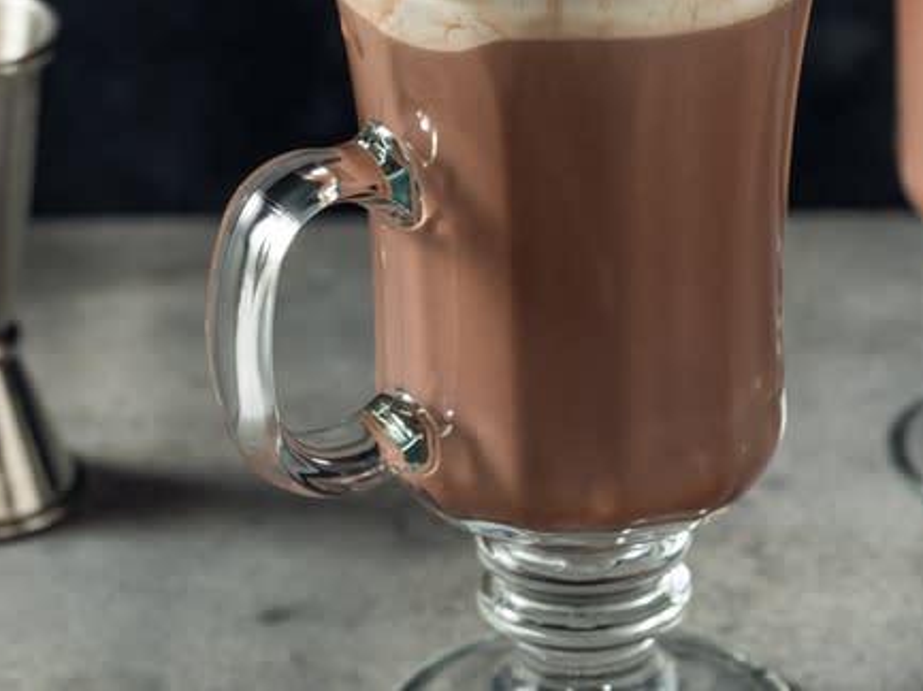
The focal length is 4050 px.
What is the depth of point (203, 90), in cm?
87.6
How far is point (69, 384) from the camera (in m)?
0.797
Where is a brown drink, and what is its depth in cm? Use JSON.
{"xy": [587, 207], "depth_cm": 60.6}
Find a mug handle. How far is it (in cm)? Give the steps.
Pixel: (252, 318)
Opposite edges: (303, 152), (312, 493)
Apparent size = √((312 - 303)² + (493 - 152)²) = 341 px
Actual size ≈ 5.2 cm
Depth = focal length × actual size / apparent size = 4050 × 5.2 / 341 = 61.8 cm
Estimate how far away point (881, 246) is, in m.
0.865
